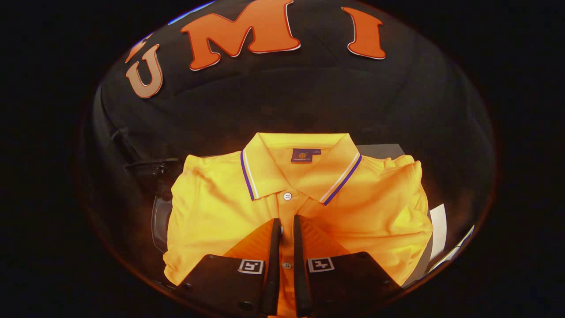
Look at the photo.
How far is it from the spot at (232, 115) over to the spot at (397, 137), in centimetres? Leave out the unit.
91
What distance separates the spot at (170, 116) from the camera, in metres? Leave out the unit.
0.49
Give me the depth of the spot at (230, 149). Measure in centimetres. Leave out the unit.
72
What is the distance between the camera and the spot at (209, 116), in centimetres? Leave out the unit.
53
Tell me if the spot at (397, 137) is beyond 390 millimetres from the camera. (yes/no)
Yes.
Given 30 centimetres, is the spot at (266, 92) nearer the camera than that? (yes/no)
No.
